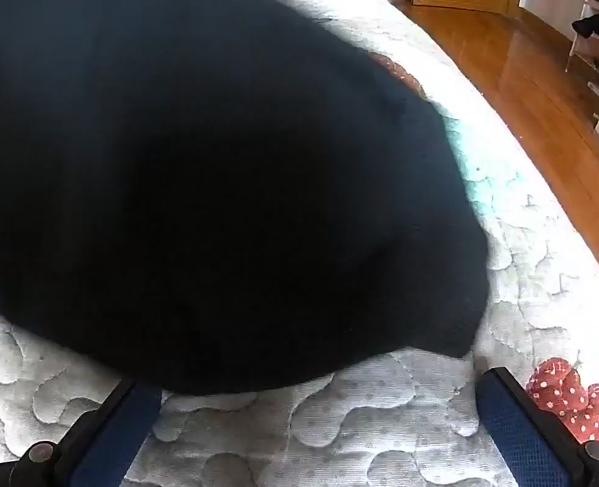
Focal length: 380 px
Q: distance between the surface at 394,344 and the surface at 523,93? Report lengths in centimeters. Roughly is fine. ~165 centimetres
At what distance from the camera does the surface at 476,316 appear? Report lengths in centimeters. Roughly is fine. ~11 centimetres
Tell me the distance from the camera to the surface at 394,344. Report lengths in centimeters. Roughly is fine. ~10 centimetres
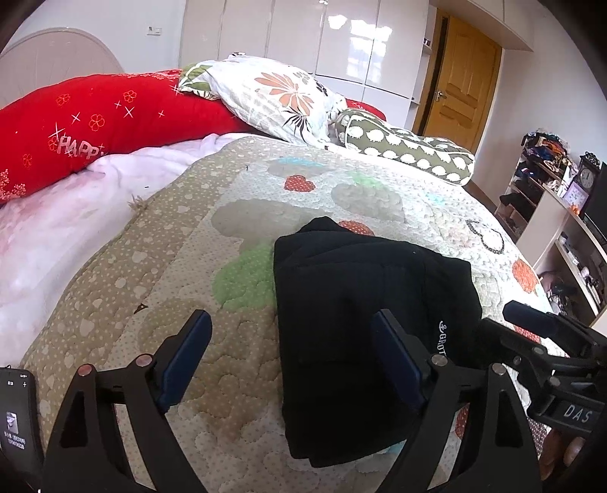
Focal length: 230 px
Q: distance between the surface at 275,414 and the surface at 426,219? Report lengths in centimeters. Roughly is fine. ~36 centimetres
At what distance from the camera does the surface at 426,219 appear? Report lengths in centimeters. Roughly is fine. ~34 centimetres
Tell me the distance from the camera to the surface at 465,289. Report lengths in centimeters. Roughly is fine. ~17 centimetres
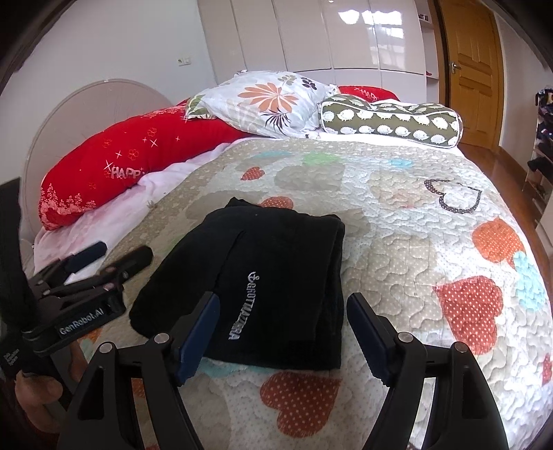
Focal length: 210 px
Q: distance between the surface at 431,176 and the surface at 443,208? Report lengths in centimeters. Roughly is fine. ~11 centimetres
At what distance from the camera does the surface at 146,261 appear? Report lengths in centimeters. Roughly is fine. ~15 centimetres
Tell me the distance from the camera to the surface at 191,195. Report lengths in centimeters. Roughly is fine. ~41 centimetres
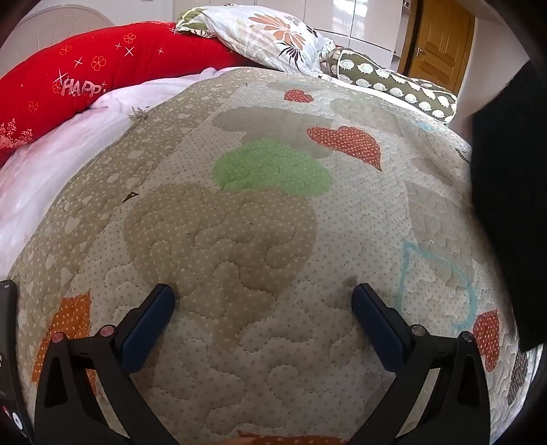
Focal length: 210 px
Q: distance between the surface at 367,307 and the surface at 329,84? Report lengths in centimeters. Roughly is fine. ~49 centimetres
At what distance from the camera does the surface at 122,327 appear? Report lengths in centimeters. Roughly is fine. ~6 centimetres
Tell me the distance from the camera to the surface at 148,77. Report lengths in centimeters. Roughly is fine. ~36 centimetres
